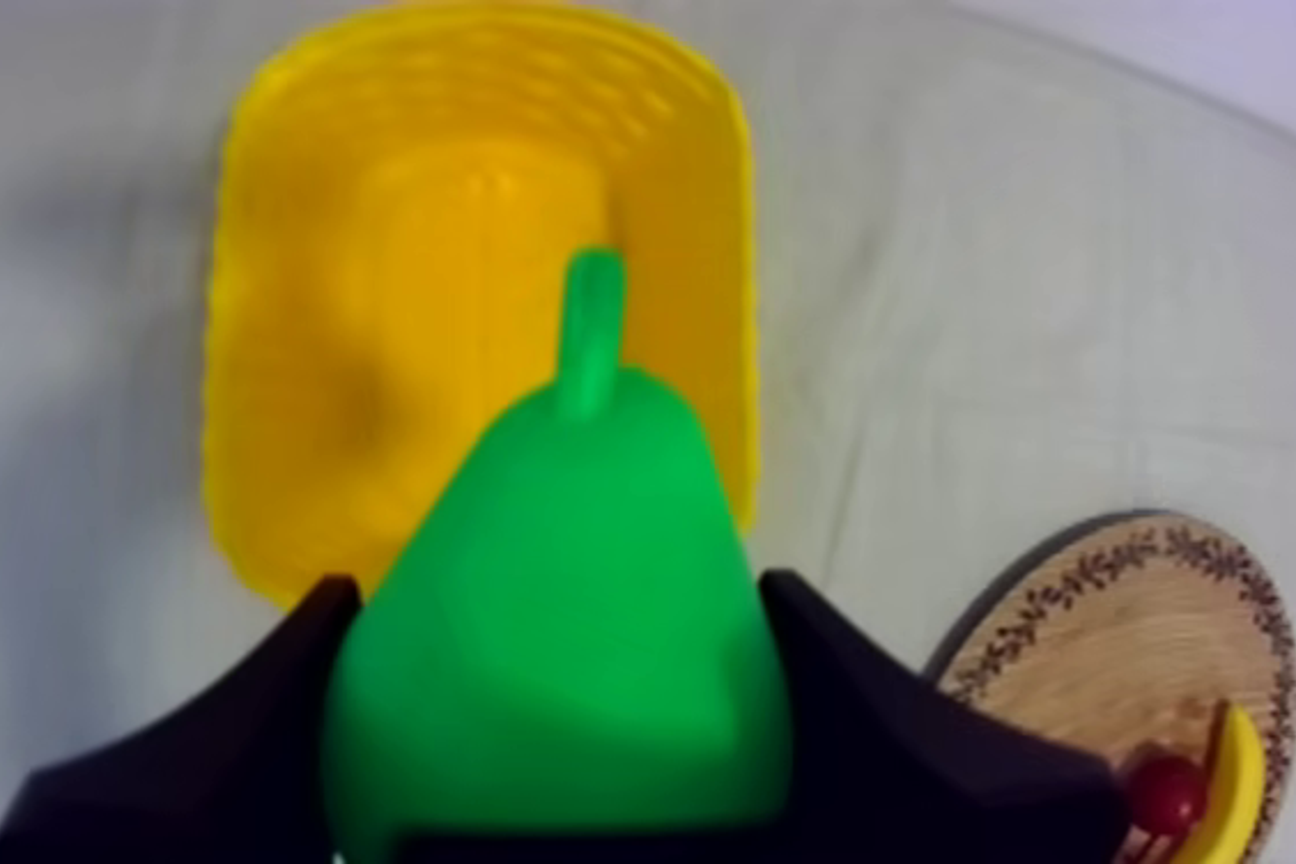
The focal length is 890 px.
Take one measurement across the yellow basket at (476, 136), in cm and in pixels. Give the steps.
Actual size ≈ 19.1 cm
Edges: (210, 305), (752, 305)
Size in pixels = 752 − 210 = 542 px
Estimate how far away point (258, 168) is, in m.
0.30
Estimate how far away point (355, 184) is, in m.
0.38
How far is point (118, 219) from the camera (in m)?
0.40
